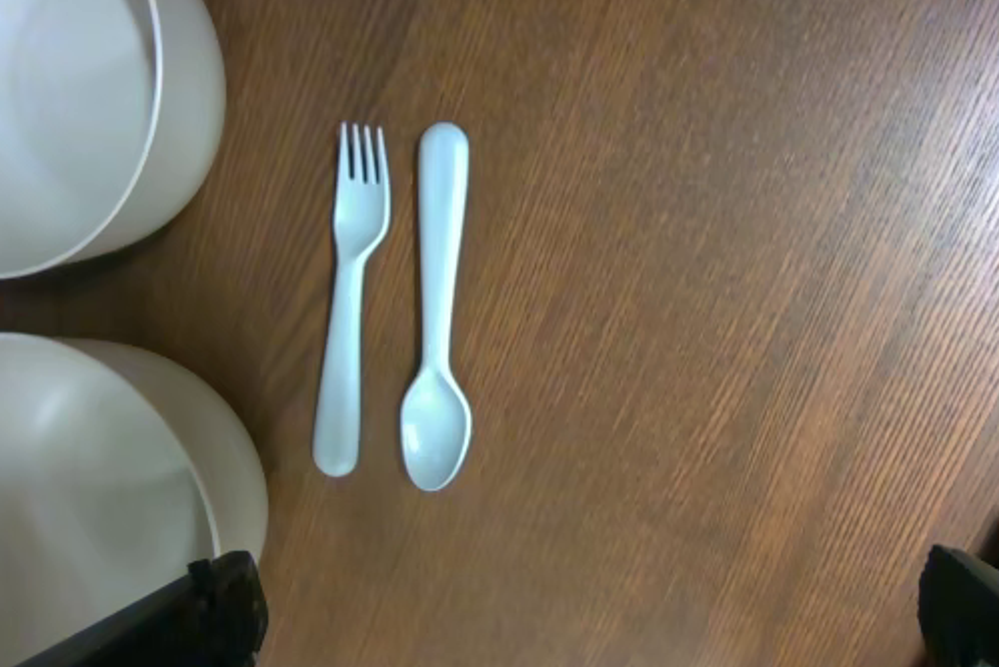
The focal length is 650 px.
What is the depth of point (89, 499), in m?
0.33
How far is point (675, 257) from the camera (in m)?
0.28
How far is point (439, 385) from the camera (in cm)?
29.3
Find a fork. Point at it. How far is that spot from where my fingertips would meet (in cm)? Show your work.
Where the fingertips would meet: pixel (573, 588), depth ≈ 9.5 cm
Fork: pixel (361, 219), depth ≈ 28.9 cm
Forward = object depth - fingertip depth = 28.9 - 9.5 = 19.4 cm
Right of the fingertips ≈ -9.5 cm
Down from the fingertips ≈ -9.3 cm
Distance = √(forward² + right² + down²) = √(19.4² + (-9.5)² + (-9.3)²) = 23.5 cm
